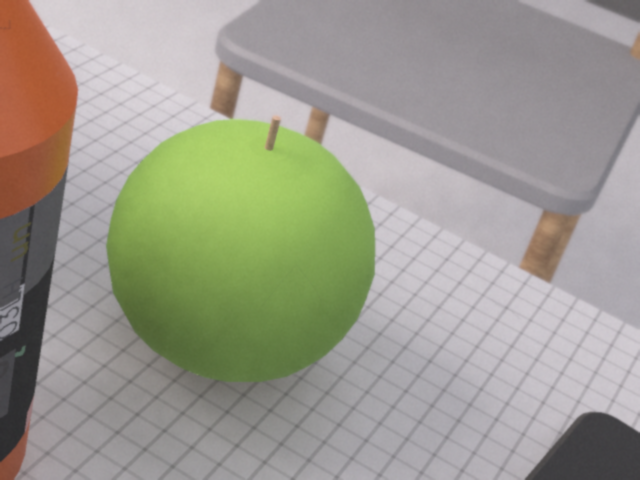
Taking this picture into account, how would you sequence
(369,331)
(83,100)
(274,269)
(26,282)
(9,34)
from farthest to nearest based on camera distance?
(83,100) > (369,331) > (274,269) > (26,282) > (9,34)

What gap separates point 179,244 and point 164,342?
0.103 ft

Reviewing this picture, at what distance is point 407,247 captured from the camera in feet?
1.485

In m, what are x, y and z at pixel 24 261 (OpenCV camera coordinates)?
(-0.065, 0.005, 0.269)

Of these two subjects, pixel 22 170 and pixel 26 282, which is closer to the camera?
pixel 22 170

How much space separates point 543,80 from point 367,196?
97.8 centimetres

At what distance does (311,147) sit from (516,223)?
170.3cm

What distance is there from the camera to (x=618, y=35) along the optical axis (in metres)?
2.762

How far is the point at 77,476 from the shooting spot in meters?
0.329

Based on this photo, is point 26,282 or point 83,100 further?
point 83,100

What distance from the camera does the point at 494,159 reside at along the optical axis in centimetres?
123.4

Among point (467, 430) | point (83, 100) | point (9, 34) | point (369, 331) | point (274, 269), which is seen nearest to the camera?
point (9, 34)

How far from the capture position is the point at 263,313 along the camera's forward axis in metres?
0.330

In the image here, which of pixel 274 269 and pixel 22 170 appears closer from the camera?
pixel 22 170

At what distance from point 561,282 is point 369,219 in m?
1.605

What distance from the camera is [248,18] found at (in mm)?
1351

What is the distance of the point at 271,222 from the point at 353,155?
1.750m

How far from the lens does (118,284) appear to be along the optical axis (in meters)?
0.347

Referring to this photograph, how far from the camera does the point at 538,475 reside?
1.184 feet

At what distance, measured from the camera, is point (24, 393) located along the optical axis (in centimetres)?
30.3

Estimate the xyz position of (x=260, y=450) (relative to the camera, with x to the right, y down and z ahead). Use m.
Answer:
(-0.017, 0.061, 0.353)

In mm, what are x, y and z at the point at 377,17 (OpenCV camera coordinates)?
(67, -260, 1434)
